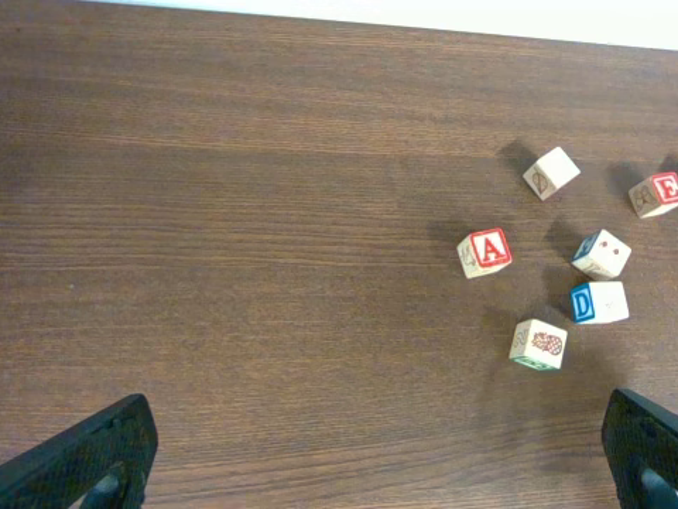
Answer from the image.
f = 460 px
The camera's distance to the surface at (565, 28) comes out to 46.8 cm.
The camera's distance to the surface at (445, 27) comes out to 46.7 cm.
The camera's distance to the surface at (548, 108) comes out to 44.9 cm.
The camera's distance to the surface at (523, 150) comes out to 43.0 cm.
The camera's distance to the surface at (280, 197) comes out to 39.4 cm.
